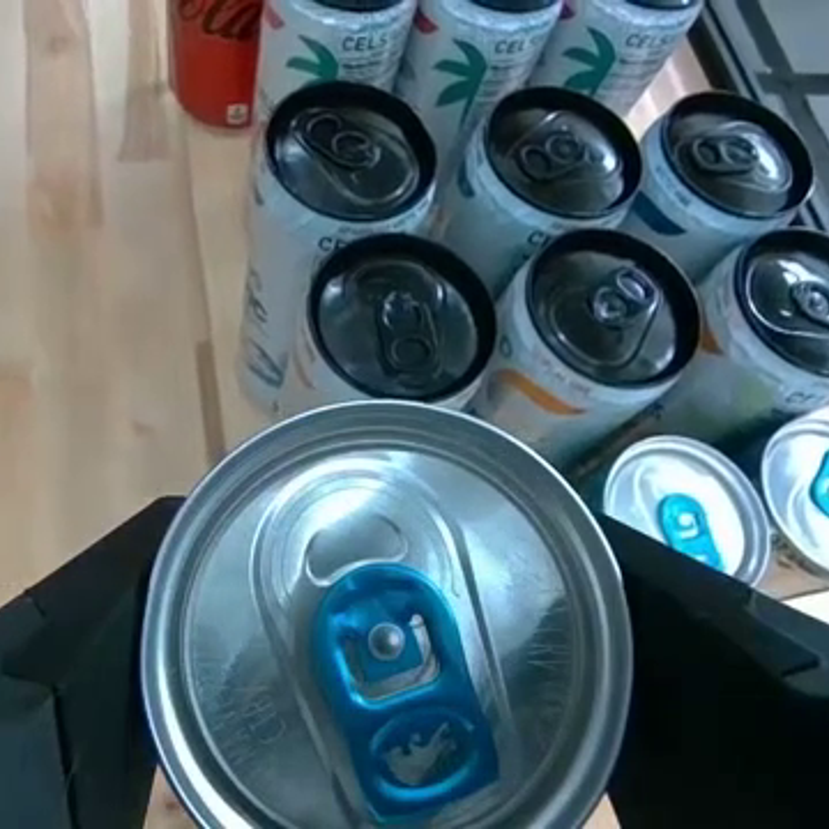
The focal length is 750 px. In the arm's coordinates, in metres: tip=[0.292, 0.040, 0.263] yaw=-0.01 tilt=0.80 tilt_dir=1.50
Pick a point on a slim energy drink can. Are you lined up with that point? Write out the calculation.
Slim energy drink can: at (381, 622)
Going straight down, the gripper lands at: (377, 539)
Offset right in the picture ≈ -0.005 m
Offset up in the picture ≈ -0.017 m
Picture right, in the arm's axes = (cos(yaw), sin(yaw)) = (cos(-0.01), sin(-0.01)) = (1.000, -0.010)
Picture up, in the arm's axes = (-sin(yaw), cos(yaw)) = (0.010, 1.000)
Move = offset right × picture right + offset up × picture up = -0.005 × (1.000, -0.010) + (-0.017) × (0.010, 1.000) = (-0.005, -0.017) m
Goal = tip + move = (0.292, 0.040) + (-0.005, -0.017) = (0.287, 0.023) m
Length of the move = √((-0.005)² + (-0.017)²) = 0.018 m
Lined up (within 0.02 m)? 0.018 < 0.02, so yes
